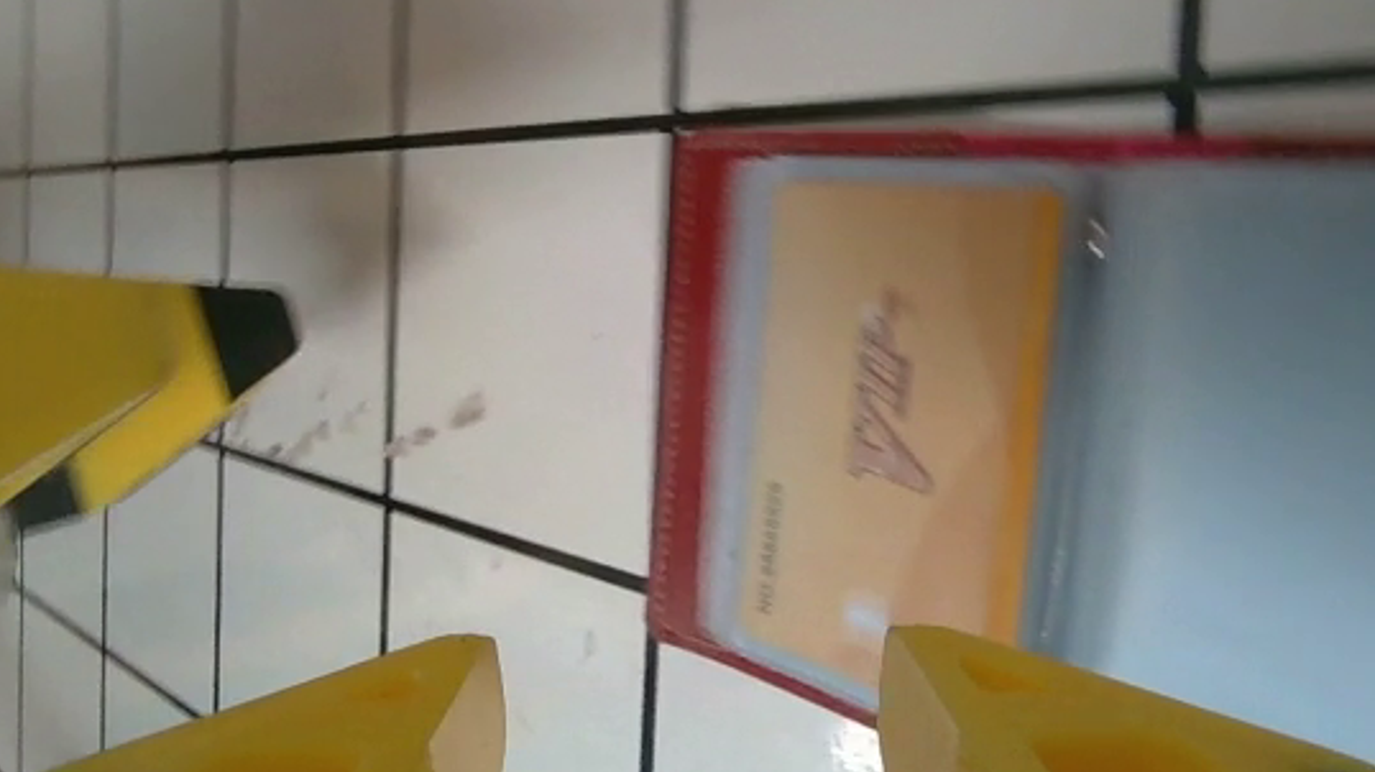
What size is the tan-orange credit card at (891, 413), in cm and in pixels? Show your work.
Real size ≈ 8.7 cm
Edges: (866, 689), (912, 183)
Size in the image = √((912 - 866)² + (689 - 183)²) = 508 px
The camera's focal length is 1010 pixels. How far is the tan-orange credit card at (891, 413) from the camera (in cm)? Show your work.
Distance from the camera = focal length × real size / size in the image = 1010 × 8.7 / 508 = 17.3 cm
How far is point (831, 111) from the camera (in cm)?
18.8
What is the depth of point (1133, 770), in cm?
7.0
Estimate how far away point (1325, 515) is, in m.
0.130
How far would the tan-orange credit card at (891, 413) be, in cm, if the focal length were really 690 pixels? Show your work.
Distance from the camera = focal length × real size / size in the image = 690 × 8.7 / 508 = 11.8 cm
